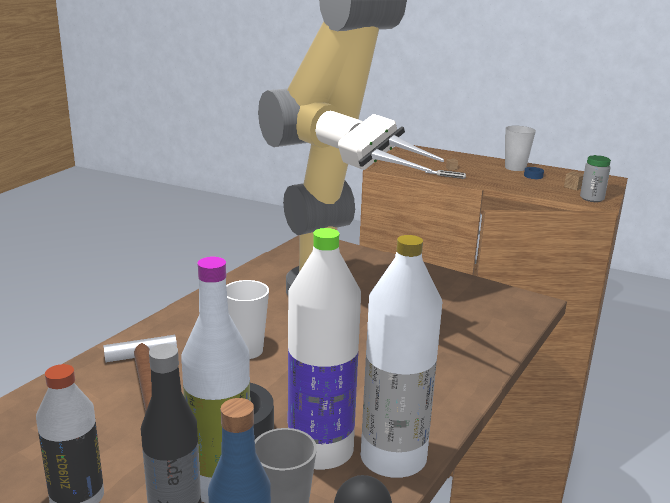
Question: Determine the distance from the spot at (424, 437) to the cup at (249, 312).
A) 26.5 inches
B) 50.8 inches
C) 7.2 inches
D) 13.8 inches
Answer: D

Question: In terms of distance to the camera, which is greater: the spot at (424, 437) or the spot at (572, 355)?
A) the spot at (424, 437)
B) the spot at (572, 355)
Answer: B

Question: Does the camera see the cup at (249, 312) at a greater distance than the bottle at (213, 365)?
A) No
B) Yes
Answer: B

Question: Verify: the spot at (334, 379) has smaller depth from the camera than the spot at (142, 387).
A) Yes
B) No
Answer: A

